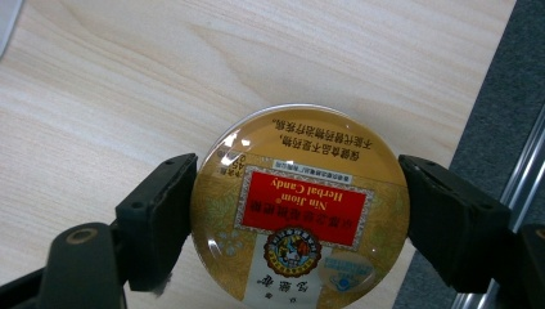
1. Tell me whether the surface at x=44, y=71 is closer to the camera than the surface at x=392, y=160.
[a] No [b] Yes
a
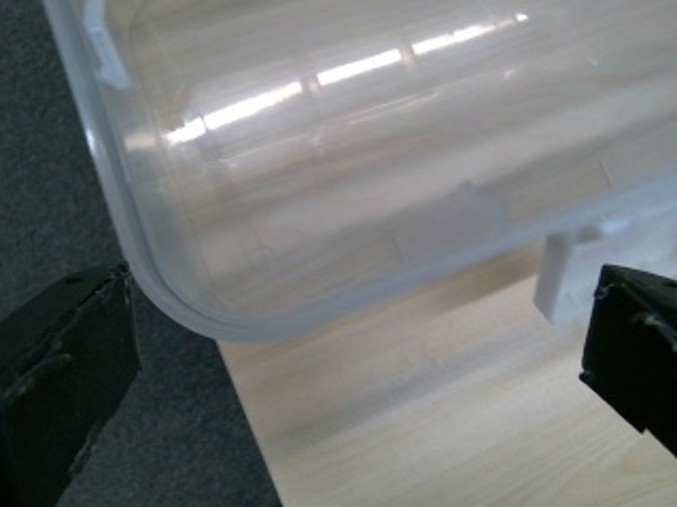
2. Tell me whether the surface at x=209, y=283 is closer to the camera than the surface at x=245, y=450.
[a] No [b] Yes
b
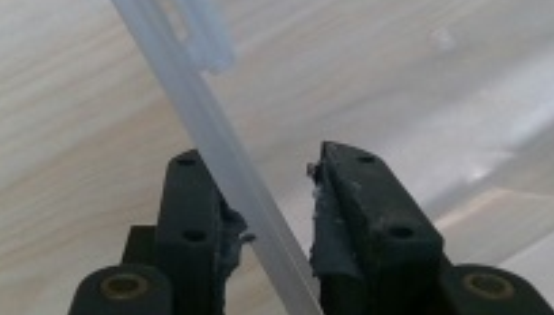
3. Tell me whether the surface at x=69, y=12 is closer to the camera than the surface at x=473, y=302.
[a] Yes [b] No
b
